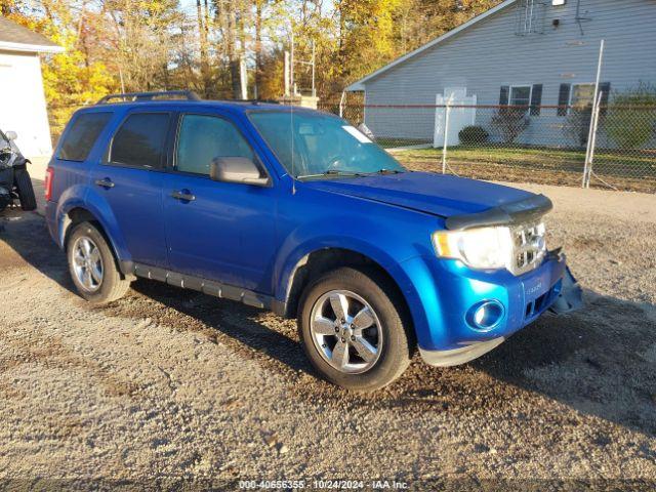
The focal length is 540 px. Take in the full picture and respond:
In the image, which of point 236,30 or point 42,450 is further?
point 236,30

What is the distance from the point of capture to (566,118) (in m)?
20.6

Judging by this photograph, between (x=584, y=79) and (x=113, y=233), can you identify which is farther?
(x=584, y=79)

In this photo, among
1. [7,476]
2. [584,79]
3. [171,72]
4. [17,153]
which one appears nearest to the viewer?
[7,476]

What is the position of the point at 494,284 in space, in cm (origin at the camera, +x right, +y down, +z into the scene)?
(94, 22, 307)

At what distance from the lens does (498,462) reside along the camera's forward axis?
2811mm

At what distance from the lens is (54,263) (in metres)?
6.48

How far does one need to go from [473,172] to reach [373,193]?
11.5m

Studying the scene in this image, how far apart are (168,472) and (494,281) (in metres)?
2.02

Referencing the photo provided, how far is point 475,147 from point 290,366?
65.4 ft

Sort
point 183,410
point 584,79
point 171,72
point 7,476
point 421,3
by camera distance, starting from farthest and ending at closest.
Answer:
1. point 421,3
2. point 171,72
3. point 584,79
4. point 183,410
5. point 7,476

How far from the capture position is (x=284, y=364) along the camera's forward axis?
12.7 ft

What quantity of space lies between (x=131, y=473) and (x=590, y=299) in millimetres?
4255

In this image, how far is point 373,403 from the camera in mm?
3389

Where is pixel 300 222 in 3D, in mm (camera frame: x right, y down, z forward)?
(-176, -149, 3510)

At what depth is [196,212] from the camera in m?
4.05

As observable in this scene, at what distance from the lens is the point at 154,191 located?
432 cm

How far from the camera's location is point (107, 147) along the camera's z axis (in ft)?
15.9

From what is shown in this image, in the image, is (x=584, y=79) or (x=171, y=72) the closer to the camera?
(x=584, y=79)

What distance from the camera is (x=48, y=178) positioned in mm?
5449

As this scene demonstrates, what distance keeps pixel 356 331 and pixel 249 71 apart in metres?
36.6

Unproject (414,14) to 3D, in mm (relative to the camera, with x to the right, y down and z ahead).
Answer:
(6633, -17700, 41500)

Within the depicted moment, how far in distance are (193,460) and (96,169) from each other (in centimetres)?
303
